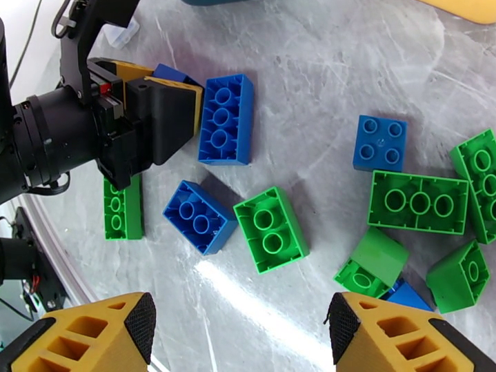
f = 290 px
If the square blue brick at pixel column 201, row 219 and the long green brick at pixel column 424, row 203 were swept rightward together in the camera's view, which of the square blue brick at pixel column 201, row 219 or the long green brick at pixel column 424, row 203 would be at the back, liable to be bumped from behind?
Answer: The square blue brick.
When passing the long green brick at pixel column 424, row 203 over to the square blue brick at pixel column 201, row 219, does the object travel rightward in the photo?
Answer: No.
